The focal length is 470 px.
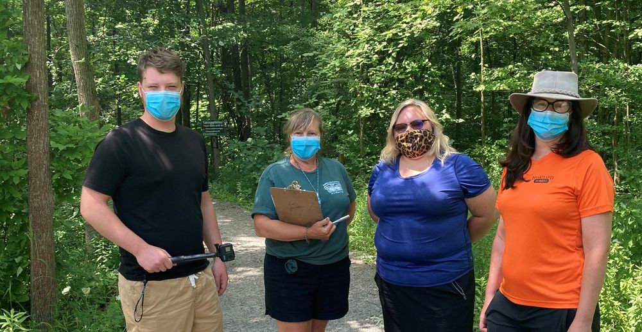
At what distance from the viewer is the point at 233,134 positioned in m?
21.8

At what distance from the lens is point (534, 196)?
7.32 ft

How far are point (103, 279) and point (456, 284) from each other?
3885 mm

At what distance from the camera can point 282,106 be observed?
1717 cm

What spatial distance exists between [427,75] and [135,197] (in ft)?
31.5

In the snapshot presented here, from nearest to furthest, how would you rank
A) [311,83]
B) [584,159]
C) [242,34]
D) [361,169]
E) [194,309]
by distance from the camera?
[584,159] < [194,309] < [361,169] < [311,83] < [242,34]

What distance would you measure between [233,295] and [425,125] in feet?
13.1

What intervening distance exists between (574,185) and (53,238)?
4.06 meters

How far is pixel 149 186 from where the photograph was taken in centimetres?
235

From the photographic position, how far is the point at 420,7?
9.96 metres

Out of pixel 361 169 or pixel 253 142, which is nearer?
pixel 361 169

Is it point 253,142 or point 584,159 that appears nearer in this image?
point 584,159

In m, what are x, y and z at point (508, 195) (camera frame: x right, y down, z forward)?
(0.95, 0.15, 2.39)

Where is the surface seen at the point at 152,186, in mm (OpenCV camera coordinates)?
(-839, 104, 2359)

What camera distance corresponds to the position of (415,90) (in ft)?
36.0

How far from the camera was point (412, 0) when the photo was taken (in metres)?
10.4

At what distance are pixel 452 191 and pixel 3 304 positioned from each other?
400 centimetres

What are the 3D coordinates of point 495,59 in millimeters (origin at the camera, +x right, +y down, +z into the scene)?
(5588, -3427, 15188)

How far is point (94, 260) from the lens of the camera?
559 cm

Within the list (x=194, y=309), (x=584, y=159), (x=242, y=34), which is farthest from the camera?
(x=242, y=34)

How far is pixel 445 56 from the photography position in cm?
1387

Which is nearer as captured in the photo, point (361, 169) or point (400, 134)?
point (400, 134)

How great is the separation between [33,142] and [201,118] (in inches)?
940
